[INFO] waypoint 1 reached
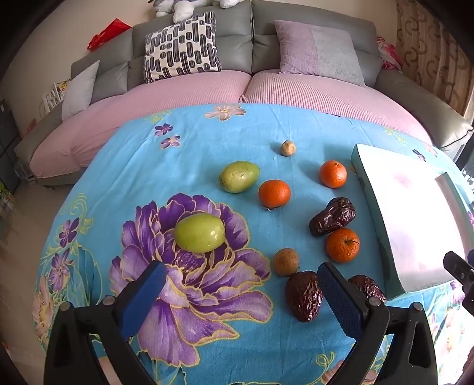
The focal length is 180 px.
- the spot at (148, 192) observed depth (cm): 22.7
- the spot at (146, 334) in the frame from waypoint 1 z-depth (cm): 12.7
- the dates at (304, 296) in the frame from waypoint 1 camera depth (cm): 12.7
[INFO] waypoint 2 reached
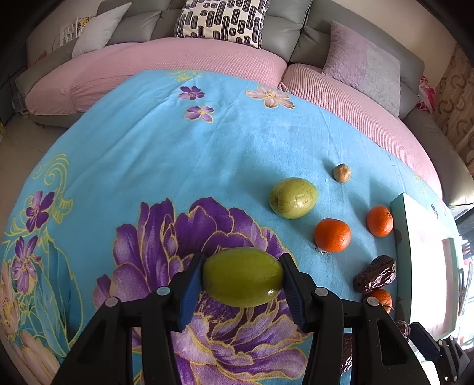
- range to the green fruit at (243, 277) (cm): 9.9
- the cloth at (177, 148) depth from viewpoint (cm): 17.9
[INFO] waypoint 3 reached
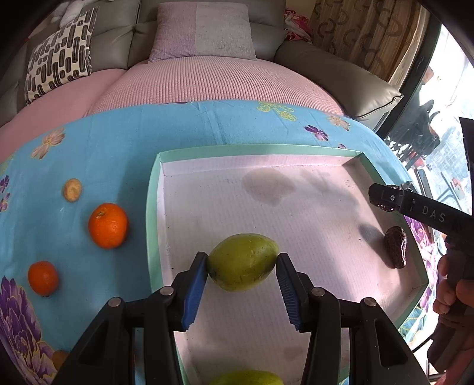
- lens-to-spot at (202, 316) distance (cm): 11.4
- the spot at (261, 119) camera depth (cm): 26.9
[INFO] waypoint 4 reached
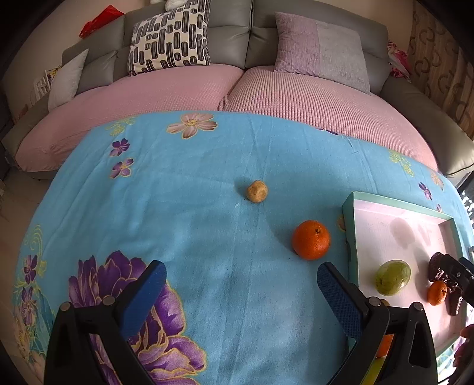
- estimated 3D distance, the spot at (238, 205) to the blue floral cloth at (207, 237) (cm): 5.1
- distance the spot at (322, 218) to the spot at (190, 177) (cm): 16.8
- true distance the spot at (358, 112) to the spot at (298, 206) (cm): 38.7
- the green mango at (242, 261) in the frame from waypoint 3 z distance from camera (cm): 10.4
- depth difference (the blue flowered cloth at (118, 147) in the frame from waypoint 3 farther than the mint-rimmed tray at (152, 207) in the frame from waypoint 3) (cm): 6.0
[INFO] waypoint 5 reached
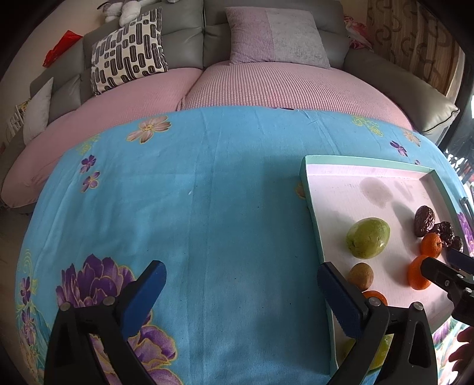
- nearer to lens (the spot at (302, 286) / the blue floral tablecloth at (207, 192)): spot at (302, 286)
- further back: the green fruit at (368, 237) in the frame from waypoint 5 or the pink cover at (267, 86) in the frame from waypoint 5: pink cover
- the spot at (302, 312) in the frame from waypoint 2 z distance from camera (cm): 6.8
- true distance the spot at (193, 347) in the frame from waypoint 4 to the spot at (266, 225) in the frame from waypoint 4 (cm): 14.3
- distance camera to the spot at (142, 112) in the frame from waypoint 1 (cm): 45.6
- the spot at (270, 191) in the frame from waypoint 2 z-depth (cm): 16.6
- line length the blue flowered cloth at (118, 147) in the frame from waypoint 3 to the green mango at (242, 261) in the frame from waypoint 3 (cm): 20.9
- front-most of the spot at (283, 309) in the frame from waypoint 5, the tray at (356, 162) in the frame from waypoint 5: spot at (283, 309) in the frame from waypoint 5
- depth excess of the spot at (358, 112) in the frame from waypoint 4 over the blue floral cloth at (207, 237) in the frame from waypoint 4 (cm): 17.9
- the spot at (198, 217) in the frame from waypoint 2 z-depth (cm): 14.8
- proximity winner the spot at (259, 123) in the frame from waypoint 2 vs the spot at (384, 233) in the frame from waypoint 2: spot at (384, 233) in the frame from waypoint 2
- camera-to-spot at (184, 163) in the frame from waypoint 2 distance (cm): 17.2
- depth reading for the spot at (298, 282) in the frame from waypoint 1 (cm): 13.4
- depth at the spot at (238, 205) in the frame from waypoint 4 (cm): 20.4
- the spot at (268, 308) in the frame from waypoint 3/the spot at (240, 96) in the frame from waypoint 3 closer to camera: spot at (268, 308) in the frame from waypoint 3
